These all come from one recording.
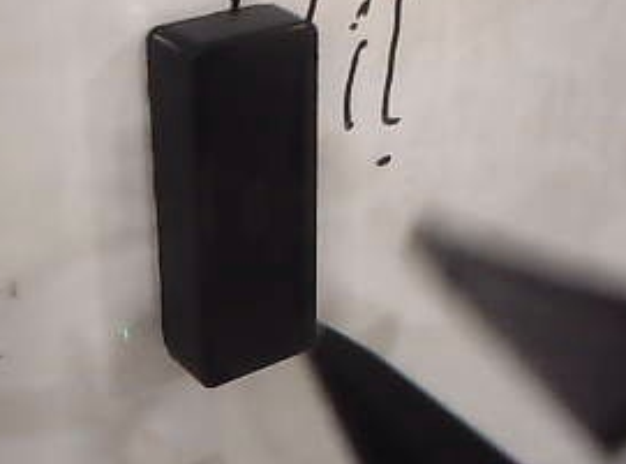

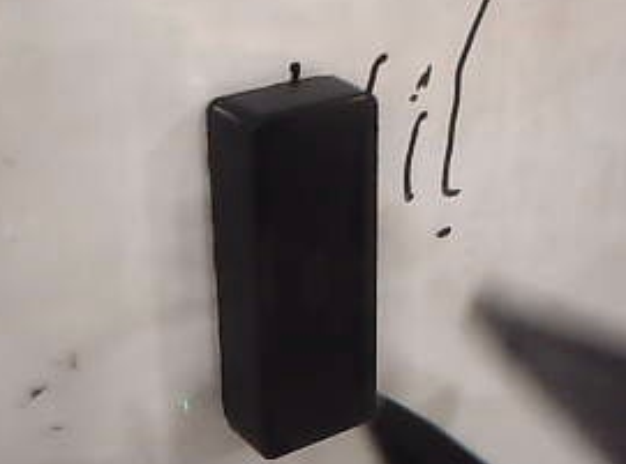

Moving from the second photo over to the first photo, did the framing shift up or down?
down
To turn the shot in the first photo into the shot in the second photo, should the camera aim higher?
yes
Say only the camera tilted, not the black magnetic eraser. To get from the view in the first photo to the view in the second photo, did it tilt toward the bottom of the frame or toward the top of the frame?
toward the top of the frame
